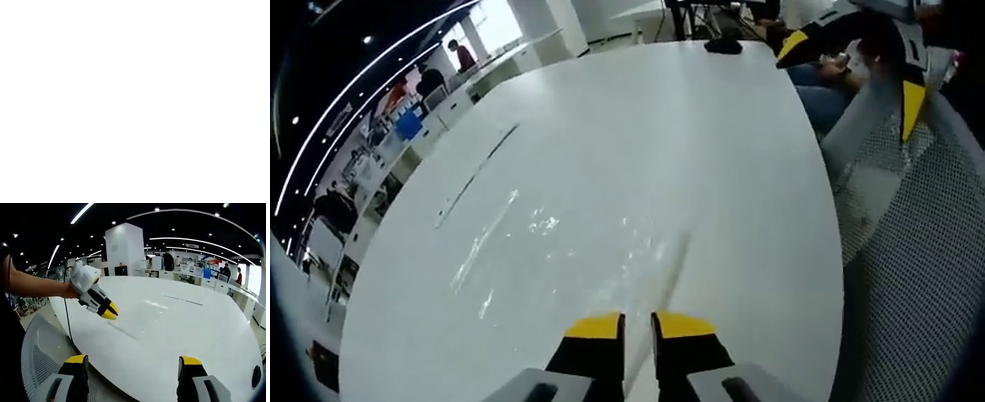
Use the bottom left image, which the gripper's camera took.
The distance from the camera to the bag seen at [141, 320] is 15 in.
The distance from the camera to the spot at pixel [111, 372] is 7 in.
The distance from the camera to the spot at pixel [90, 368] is 7 in.
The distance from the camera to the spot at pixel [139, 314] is 17 in.
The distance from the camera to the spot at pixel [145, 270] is 101 in.
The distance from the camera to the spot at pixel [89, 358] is 8 in.
